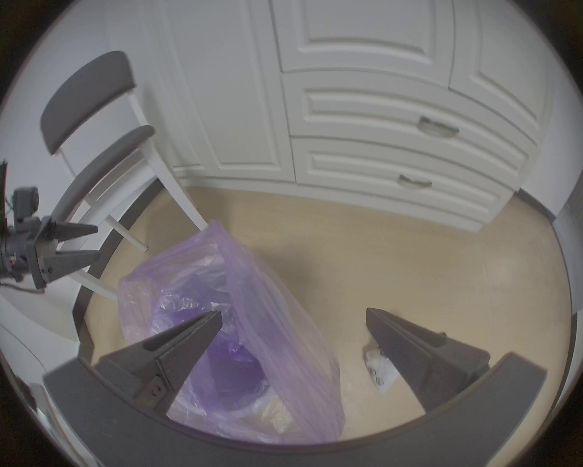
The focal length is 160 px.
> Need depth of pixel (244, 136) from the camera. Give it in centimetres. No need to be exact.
48 centimetres
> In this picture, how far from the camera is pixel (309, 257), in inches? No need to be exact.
19 inches
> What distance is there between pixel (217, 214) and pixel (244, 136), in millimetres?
349 millimetres
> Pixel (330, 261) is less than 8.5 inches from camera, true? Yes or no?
no
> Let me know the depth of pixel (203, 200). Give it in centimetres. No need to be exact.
74 centimetres
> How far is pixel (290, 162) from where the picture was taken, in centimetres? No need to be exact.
51 centimetres
